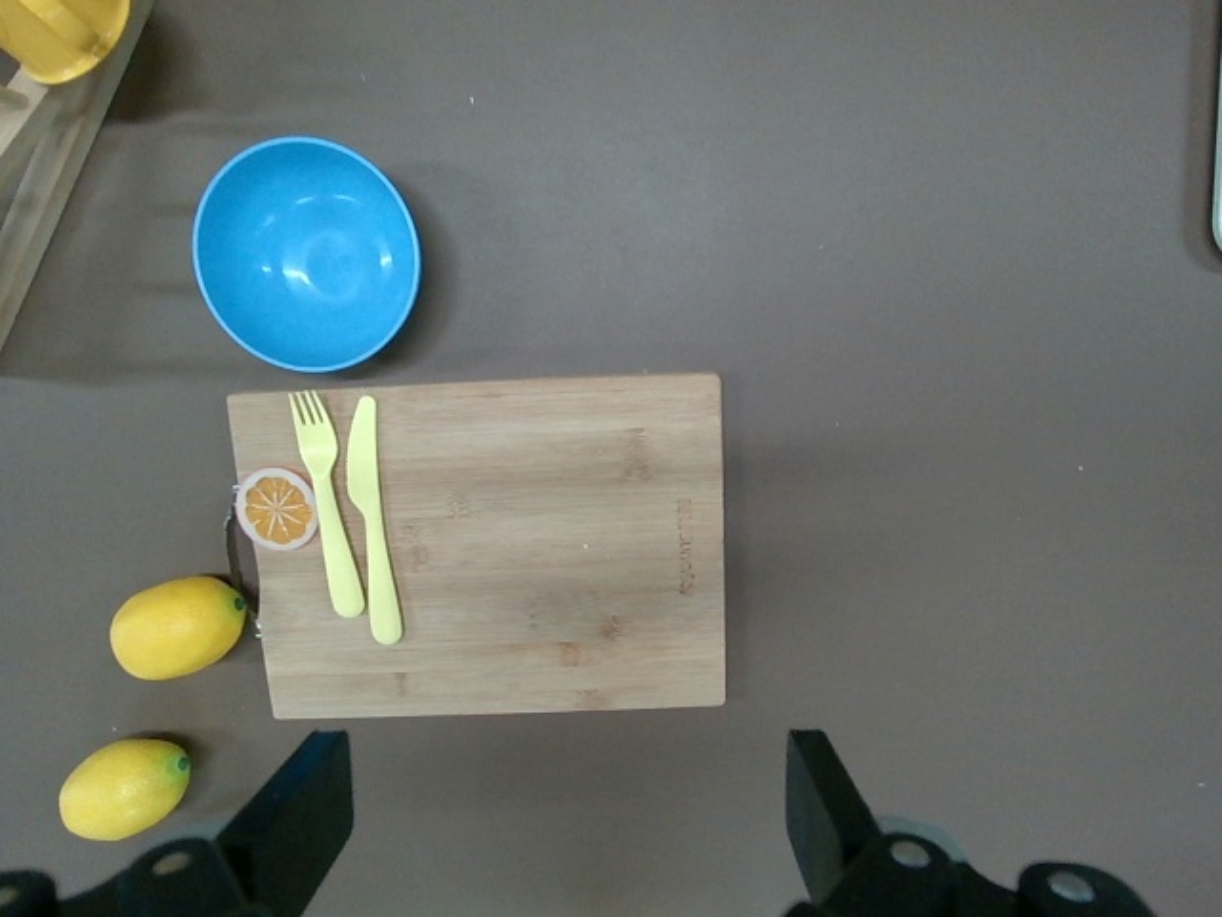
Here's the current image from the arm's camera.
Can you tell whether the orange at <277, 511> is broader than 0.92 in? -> Yes
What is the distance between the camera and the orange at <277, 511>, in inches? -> It's roughly 19.7 in from the lens.
